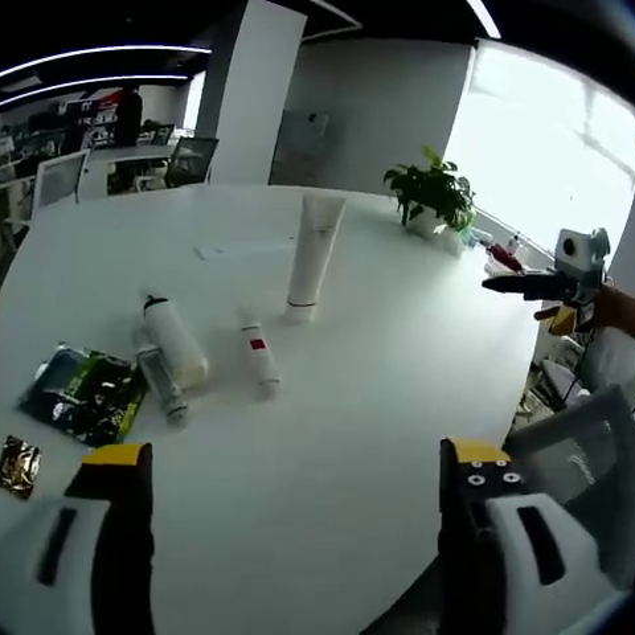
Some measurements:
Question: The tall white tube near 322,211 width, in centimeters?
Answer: ~4.4 centimeters

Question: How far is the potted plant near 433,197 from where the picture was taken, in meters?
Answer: ~0.903 meters

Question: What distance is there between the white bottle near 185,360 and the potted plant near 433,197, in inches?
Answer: ~40.2 inches

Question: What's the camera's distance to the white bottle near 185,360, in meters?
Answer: ~0.271 meters

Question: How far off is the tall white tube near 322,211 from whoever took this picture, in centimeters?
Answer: ~31.8 centimeters

